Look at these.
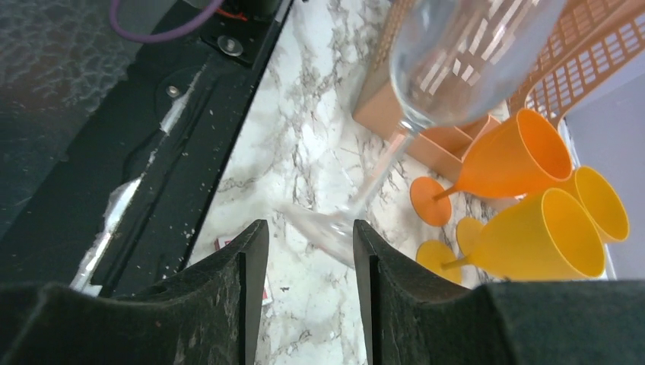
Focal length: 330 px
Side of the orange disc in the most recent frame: right.
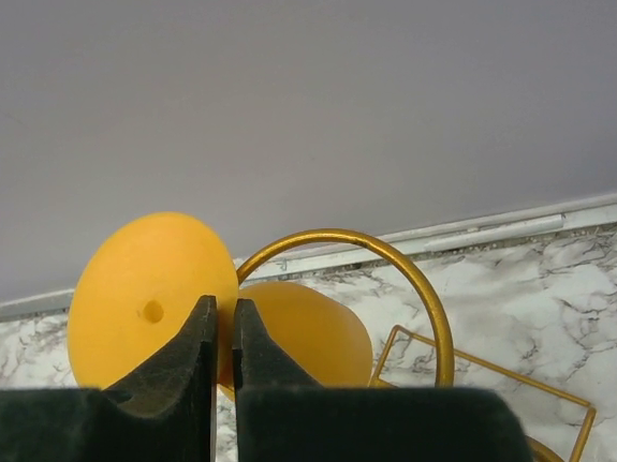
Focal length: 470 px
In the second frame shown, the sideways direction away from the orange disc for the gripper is right.
